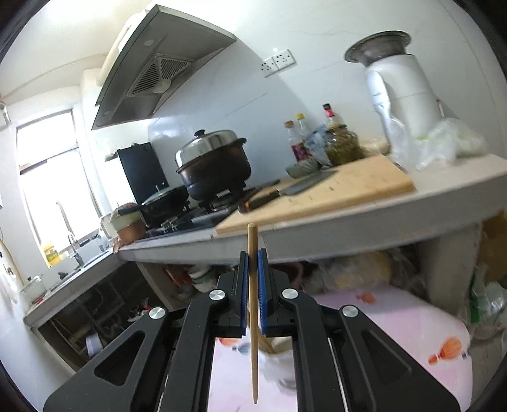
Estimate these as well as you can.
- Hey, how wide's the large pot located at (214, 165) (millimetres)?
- That'd be about 261 millimetres.
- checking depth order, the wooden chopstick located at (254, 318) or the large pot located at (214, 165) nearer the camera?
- The wooden chopstick, by the look of it.
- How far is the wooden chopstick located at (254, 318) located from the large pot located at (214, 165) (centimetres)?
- Around 57 centimetres, point to point.
